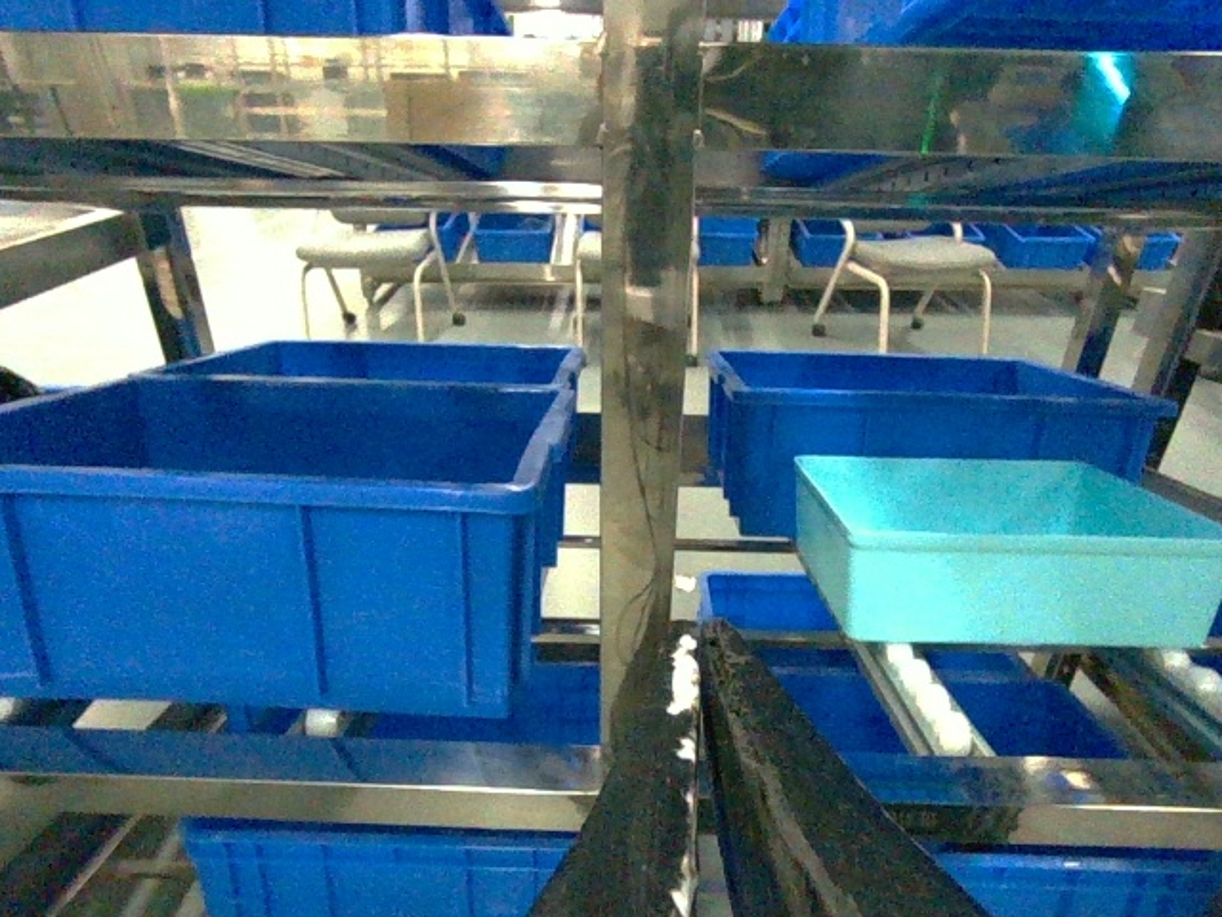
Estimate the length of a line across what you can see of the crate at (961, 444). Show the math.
Actual size ≈ 50.6 cm
Edge pixels: (709, 444), (1148, 444)
Size in pixels = 1148 - 709 = 439 px
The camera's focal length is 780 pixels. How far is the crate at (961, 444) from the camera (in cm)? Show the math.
Distance from the camera = focal length * actual size / size in pixels = 780 * 50.6 / 439 = 89.9 cm
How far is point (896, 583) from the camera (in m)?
0.630
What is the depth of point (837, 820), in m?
0.067
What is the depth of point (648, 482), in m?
0.377
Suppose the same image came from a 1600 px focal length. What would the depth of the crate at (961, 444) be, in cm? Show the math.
Distance from the camera = focal length * actual size / size in pixels = 1600 * 50.6 / 439 = 184.4 cm
